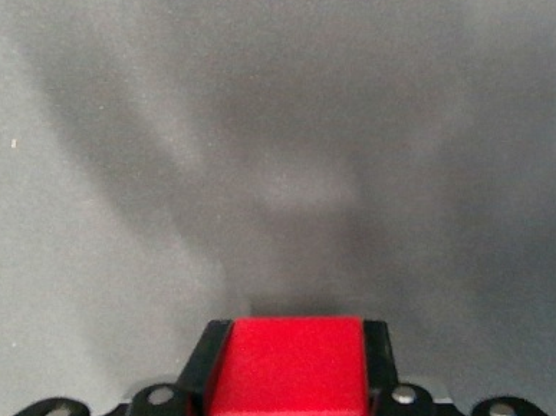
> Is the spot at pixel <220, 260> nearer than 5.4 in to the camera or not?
no
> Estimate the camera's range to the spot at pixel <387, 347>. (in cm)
about 14.3 cm
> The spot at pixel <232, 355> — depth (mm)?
about 141 mm
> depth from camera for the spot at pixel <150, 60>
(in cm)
about 14.8 cm
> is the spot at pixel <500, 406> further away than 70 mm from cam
yes
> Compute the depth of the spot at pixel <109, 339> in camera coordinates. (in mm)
about 184 mm
